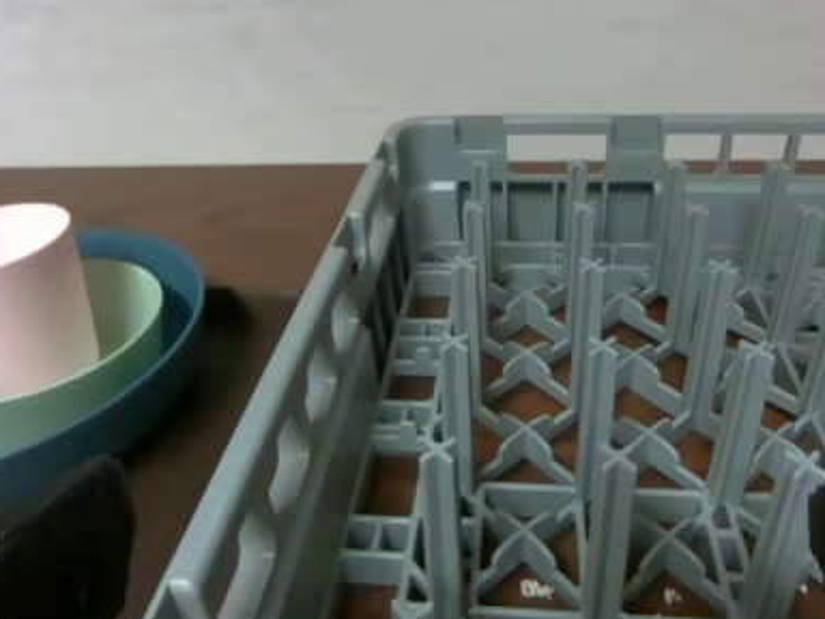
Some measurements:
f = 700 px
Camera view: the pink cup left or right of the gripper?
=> left
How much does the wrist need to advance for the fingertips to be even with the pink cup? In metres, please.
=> approx. 0.198 m
